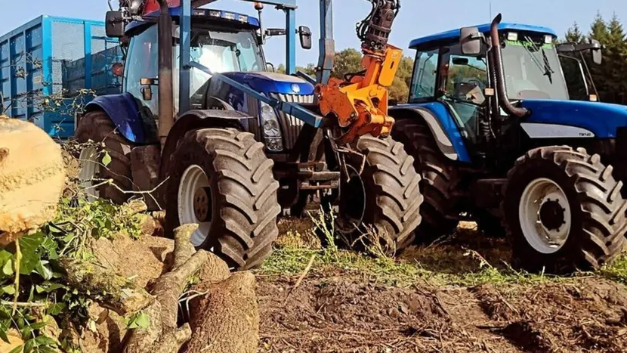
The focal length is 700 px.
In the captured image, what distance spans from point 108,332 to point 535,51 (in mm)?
5204

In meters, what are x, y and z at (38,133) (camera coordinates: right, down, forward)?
(-0.70, -0.11, 1.82)

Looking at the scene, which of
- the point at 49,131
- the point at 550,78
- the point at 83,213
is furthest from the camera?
the point at 49,131

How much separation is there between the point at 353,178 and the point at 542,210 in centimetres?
150

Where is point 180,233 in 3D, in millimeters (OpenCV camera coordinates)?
(-765, 326, 4113)

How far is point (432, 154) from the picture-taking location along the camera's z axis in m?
6.57

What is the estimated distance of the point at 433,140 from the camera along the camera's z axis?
21.5ft

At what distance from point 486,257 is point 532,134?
3.84ft

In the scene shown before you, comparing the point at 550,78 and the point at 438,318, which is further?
the point at 550,78

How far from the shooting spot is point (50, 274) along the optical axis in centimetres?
245

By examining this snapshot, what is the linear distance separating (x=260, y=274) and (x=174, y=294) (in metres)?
1.58

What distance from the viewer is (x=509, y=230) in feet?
18.3

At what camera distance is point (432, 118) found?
673cm

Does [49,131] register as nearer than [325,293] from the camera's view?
No

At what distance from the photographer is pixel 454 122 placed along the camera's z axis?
674 centimetres

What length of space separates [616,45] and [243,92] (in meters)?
30.1

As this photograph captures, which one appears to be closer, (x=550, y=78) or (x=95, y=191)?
(x=95, y=191)

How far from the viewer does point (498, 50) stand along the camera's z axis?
243 inches

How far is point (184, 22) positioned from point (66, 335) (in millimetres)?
3952

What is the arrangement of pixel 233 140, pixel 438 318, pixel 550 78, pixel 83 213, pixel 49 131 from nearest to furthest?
pixel 83 213
pixel 438 318
pixel 233 140
pixel 550 78
pixel 49 131

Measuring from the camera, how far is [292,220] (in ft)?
22.5

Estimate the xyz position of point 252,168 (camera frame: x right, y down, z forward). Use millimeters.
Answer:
(-422, -54, 4912)

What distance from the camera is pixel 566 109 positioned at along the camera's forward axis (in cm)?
596
